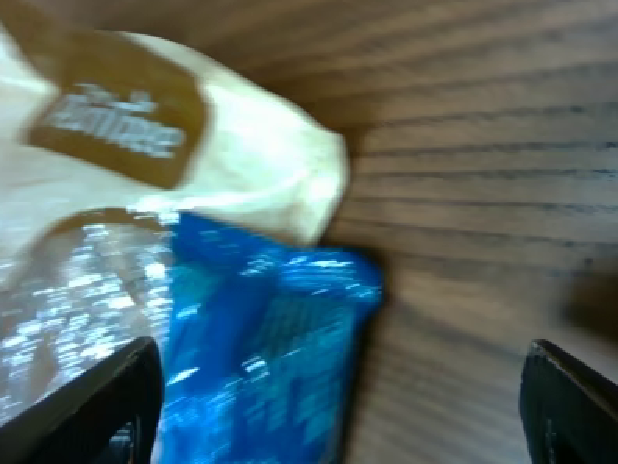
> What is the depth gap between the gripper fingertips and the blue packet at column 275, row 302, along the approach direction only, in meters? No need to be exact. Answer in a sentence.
Counting only the direction the gripper points, the blue packet at column 275, row 302 is ahead of the jaw tips by 0.03 meters.
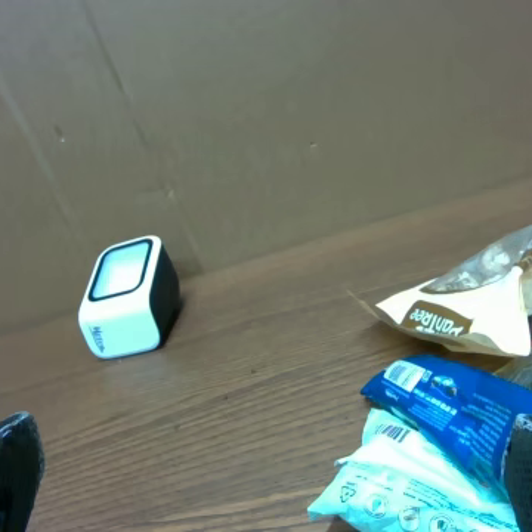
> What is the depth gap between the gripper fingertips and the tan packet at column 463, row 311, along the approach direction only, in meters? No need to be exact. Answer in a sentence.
Counting only the direction the gripper points, the tan packet at column 463, row 311 is ahead of the jaw tips by 0.22 meters.
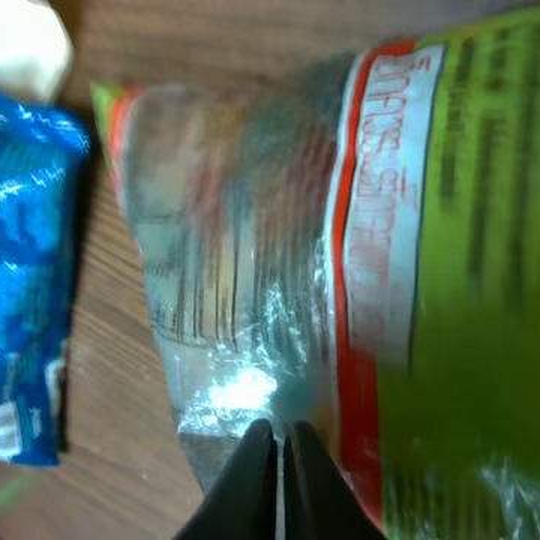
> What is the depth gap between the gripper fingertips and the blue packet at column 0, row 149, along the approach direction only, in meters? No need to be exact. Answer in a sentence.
Counting only the direction the gripper points, the blue packet at column 0, row 149 is ahead of the jaw tips by 0.08 meters.
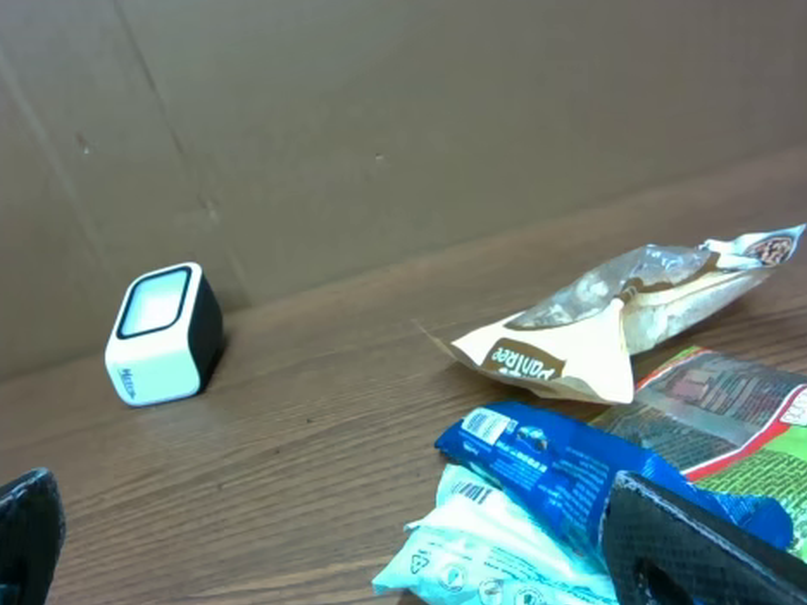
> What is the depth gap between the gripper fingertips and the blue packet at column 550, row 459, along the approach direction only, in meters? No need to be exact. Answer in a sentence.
Counting only the direction the gripper points, the blue packet at column 550, row 459 is ahead of the jaw tips by 0.13 meters.
